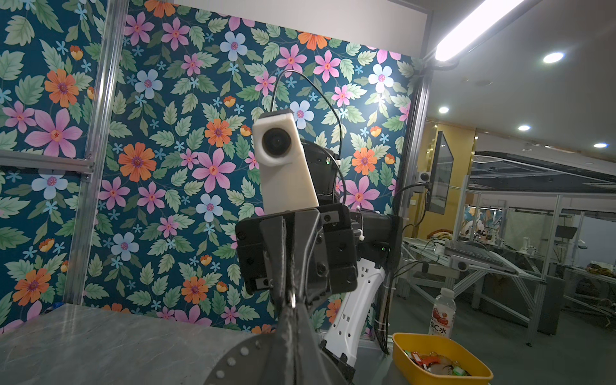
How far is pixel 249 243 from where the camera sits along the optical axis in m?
0.187

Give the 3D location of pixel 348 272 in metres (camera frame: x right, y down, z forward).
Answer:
(0.044, 0.062, 0.182)

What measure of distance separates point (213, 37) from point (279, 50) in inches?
8.59

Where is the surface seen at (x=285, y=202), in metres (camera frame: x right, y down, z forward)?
(-0.010, 0.006, 0.196)

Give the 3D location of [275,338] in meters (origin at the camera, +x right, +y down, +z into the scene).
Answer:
(-0.007, 0.046, 0.074)

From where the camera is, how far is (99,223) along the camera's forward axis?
0.706m

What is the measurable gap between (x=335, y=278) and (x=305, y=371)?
124 millimetres

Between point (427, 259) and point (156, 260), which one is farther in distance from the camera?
point (427, 259)

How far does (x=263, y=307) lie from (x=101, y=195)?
25.13 inches

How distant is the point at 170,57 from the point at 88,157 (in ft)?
1.284

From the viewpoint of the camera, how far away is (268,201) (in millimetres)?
200

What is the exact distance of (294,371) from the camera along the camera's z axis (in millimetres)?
61

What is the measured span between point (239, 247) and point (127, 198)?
72.8cm

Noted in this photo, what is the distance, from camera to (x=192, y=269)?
72.8cm

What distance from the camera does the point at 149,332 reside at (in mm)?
597

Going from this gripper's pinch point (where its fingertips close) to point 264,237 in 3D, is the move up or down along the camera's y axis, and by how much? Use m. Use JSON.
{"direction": "up", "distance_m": 0.022}

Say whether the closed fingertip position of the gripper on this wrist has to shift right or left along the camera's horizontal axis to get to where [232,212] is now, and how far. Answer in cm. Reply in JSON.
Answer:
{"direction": "left", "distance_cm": 21.4}

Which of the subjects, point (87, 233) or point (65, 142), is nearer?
point (65, 142)

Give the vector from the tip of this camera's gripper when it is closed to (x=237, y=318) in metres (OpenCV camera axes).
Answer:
(-0.197, 0.345, 0.645)

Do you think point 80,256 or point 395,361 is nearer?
point 395,361

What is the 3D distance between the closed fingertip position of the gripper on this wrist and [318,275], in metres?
0.071

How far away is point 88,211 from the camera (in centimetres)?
68.7

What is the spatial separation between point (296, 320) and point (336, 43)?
840 mm

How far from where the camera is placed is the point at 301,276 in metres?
0.120

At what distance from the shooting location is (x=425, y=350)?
69.6cm
